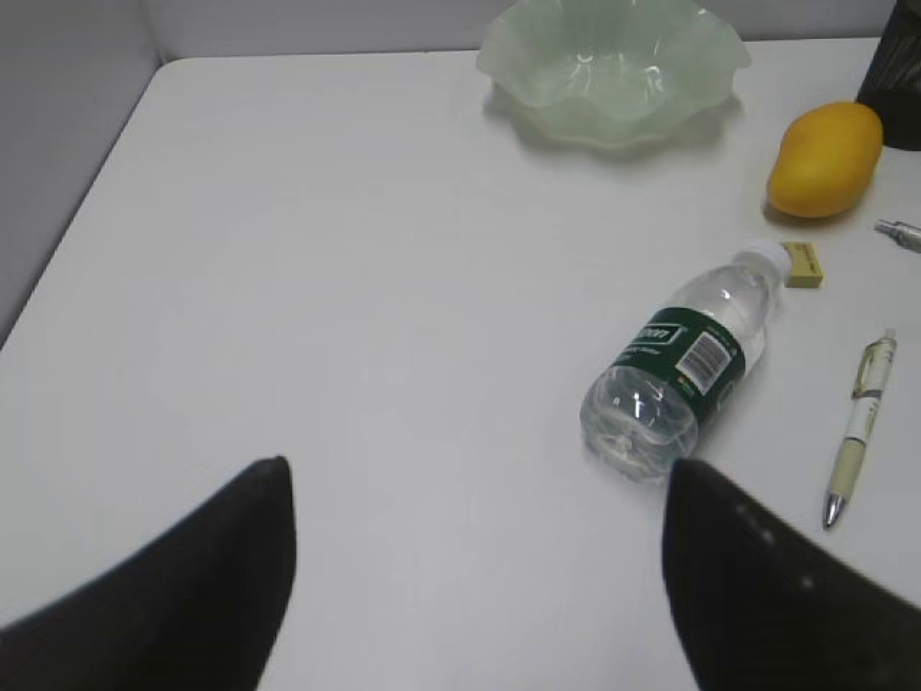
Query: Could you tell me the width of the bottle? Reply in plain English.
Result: The bottle measures 5.6 cm across.
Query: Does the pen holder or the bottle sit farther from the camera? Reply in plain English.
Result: Comparing how far the pen holder and the bottle are from the camera, the farther is the pen holder.
